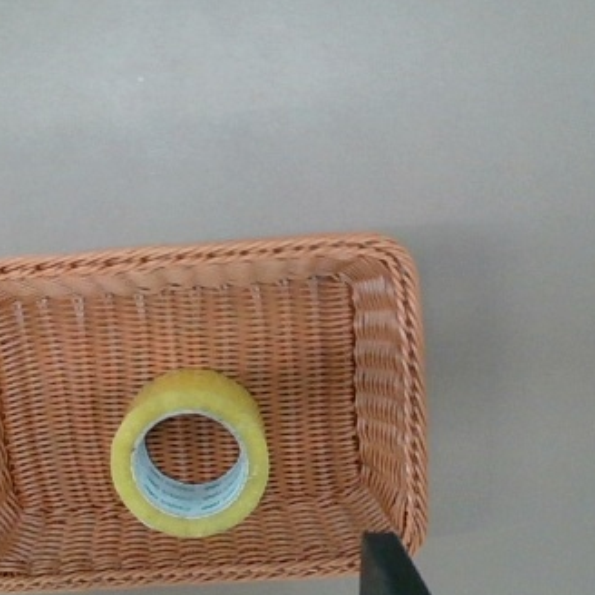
If I'm setting the tape at pixel x=171, y=507 down, will it need more room than the brown basket at pixel x=35, y=349?
no
After mirroring the image top-to-bottom, is the brown basket at pixel x=35, y=349 on the right or left side?
left
